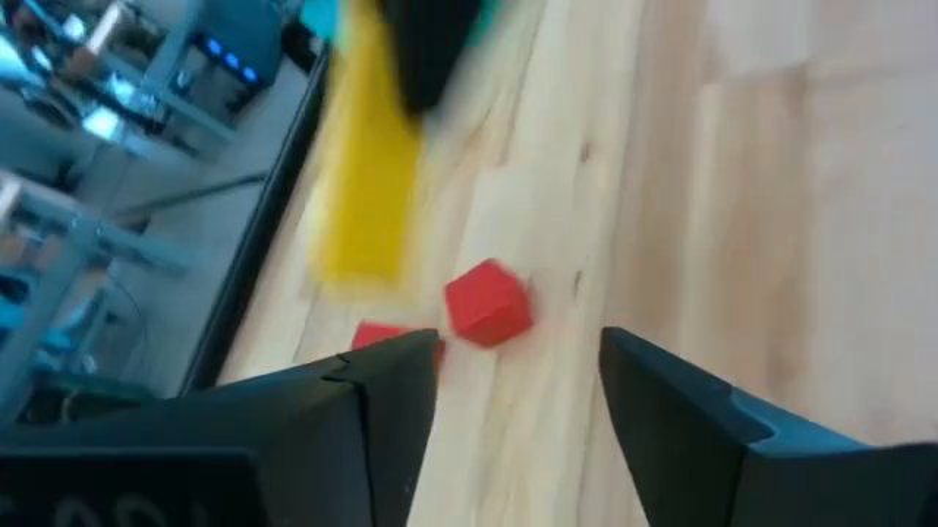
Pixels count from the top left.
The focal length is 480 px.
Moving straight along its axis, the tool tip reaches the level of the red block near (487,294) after 0.110 m.
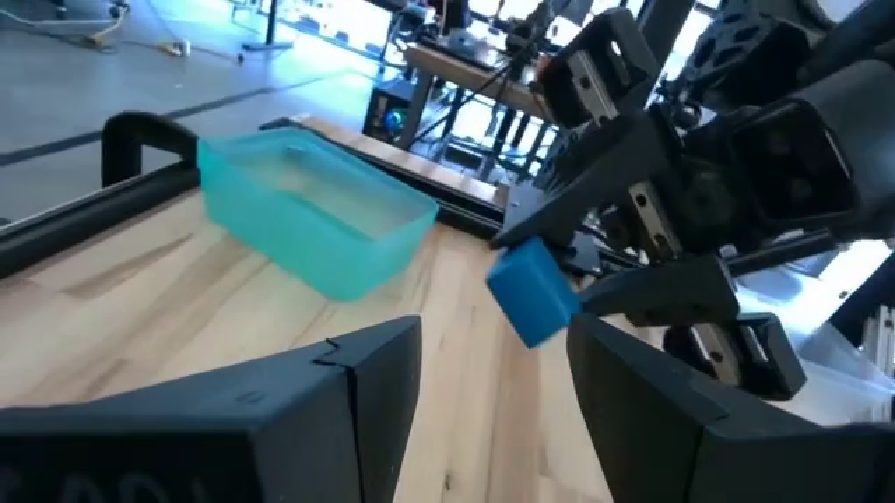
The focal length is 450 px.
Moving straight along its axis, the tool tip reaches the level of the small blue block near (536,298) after 0.045 m.
